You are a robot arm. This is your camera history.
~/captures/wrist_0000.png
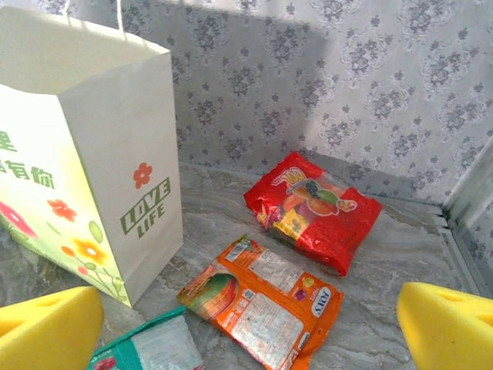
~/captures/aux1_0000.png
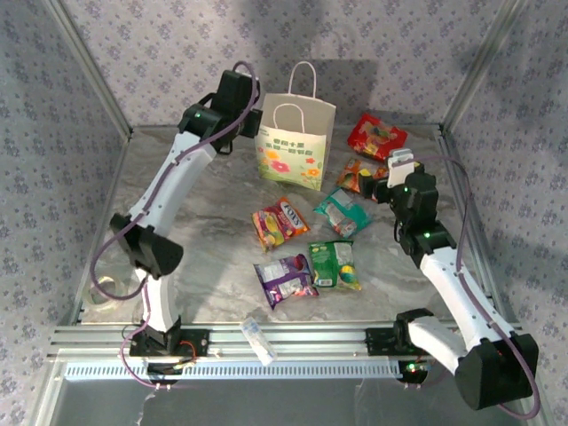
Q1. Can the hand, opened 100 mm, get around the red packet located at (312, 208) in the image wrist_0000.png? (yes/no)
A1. No

